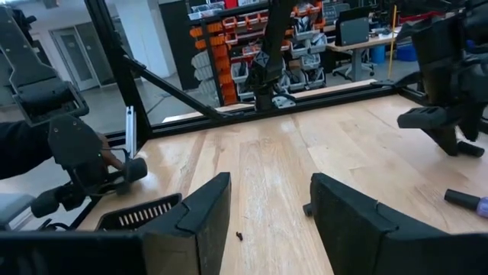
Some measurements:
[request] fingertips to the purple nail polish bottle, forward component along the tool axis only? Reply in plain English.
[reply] Still 14.5 cm.
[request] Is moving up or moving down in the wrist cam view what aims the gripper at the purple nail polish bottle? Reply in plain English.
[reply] Down.
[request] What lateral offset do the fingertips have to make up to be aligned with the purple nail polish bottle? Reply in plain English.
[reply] 25.6 cm right to line up with the purple nail polish bottle.
